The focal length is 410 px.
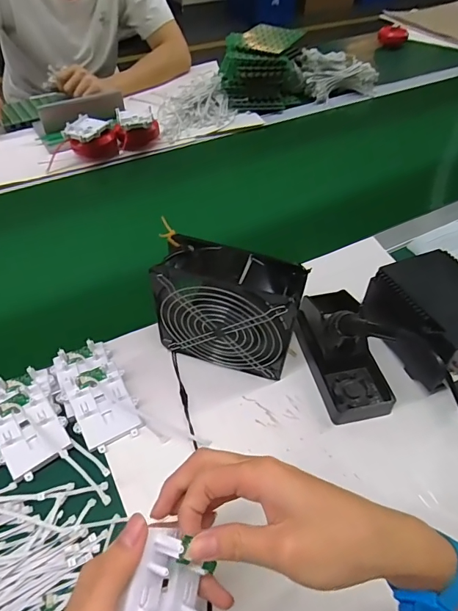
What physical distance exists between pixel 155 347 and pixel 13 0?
0.916 metres

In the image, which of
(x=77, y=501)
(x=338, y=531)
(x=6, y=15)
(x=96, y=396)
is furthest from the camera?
(x=6, y=15)

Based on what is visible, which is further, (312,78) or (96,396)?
(312,78)

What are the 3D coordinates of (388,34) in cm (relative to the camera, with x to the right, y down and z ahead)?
(48.9, -82.9, 127.1)

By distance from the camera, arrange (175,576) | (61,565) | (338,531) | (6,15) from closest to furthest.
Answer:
1. (338,531)
2. (175,576)
3. (61,565)
4. (6,15)

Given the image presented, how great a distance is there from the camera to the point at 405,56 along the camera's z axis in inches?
51.00

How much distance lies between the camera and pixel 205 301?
41.9 cm

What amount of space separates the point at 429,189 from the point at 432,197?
0.102ft

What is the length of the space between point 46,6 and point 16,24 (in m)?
0.082

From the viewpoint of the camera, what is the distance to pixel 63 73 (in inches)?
34.60

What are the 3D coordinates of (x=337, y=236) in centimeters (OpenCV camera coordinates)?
(52.6, -33.1, 200.2)

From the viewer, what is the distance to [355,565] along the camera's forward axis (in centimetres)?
23.3

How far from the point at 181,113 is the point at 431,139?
88.3 cm

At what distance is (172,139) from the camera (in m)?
0.838

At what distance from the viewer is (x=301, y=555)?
232mm

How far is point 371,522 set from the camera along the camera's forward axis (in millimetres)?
249

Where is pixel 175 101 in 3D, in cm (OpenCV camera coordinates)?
(-12.1, -45.8, 93.3)

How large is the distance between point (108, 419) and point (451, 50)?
139.0 centimetres

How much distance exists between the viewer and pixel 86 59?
1052 millimetres

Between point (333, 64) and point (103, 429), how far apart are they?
96.5 centimetres

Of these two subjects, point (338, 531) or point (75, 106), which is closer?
point (338, 531)

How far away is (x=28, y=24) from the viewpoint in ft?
3.178
